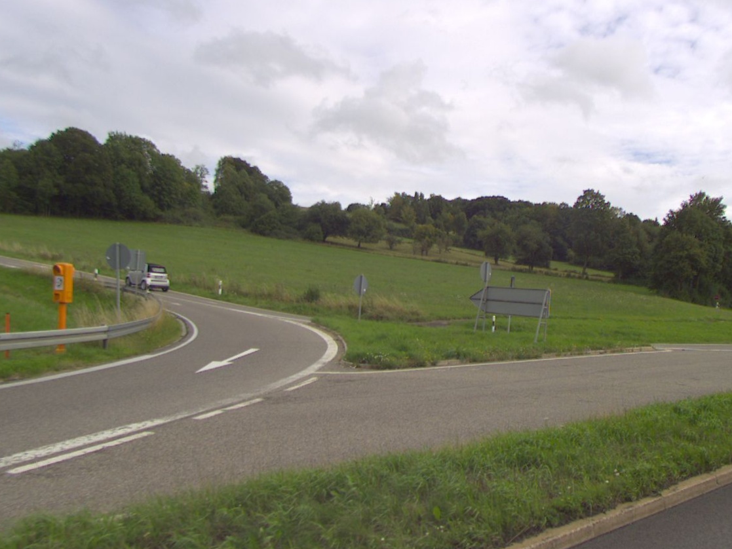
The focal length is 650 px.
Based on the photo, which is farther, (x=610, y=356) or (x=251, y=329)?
(x=251, y=329)

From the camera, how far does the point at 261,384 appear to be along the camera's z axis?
456 inches

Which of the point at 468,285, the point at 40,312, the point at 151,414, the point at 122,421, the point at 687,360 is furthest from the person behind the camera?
the point at 468,285

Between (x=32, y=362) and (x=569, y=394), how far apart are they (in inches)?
397

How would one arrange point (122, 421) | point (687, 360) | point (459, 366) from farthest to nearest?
point (687, 360)
point (459, 366)
point (122, 421)

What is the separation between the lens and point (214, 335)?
2136 centimetres

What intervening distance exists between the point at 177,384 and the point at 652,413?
773 centimetres

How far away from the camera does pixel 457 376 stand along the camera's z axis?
533 inches

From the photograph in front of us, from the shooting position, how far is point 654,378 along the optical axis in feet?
45.0

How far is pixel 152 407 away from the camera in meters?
9.01

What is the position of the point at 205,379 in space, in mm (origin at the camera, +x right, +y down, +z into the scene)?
(-3036, 1911, 12235)

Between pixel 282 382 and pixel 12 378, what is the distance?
4.85 metres

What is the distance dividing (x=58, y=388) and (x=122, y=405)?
7.21 feet

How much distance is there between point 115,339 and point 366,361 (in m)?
6.57

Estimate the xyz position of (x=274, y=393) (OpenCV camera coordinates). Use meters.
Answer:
(-1.51, 1.89, 10.71)

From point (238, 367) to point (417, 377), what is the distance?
4.04m

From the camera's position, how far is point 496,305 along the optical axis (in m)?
23.4

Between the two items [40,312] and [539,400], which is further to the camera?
[40,312]

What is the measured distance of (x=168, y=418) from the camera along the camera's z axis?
820 cm

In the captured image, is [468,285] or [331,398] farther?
[468,285]

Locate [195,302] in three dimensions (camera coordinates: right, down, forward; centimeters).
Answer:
(-889, 140, 3402)

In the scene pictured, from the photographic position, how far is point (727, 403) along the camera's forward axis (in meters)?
8.29

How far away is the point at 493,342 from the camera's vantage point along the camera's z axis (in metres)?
19.3
